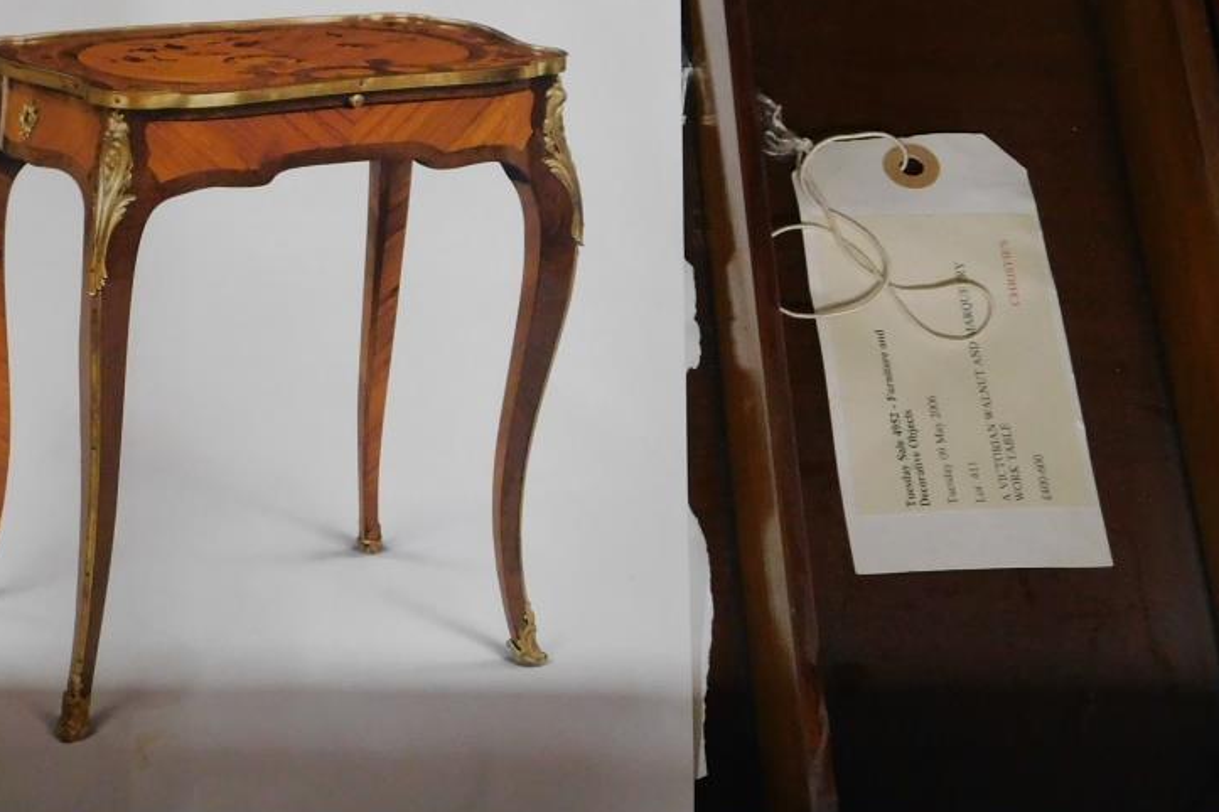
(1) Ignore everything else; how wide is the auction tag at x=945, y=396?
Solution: 2.3 inches
